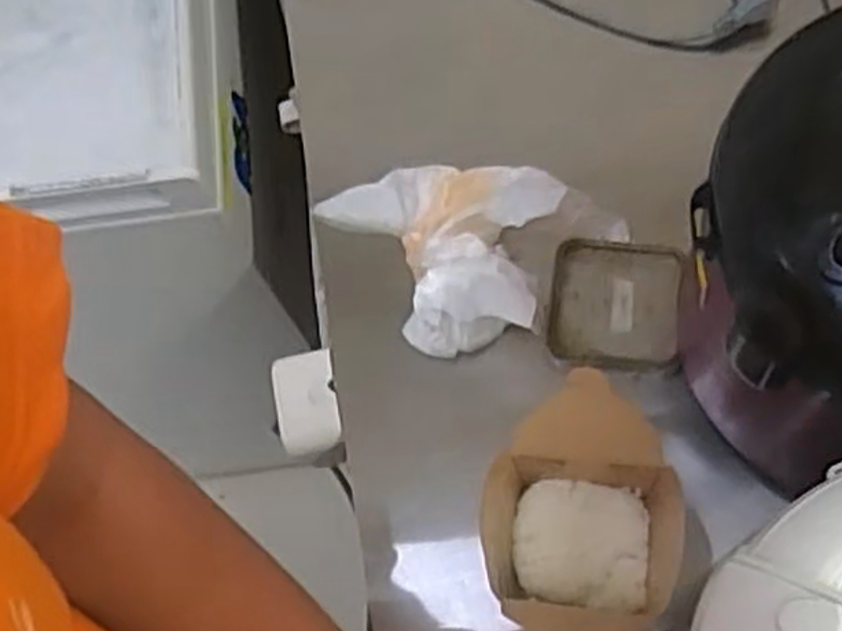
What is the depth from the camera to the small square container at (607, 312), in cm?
73.1
